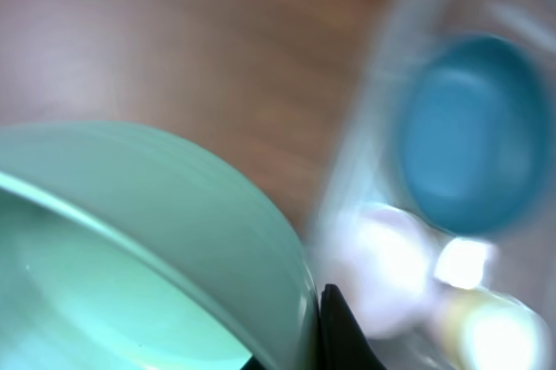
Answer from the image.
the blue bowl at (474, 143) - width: 17.2 cm
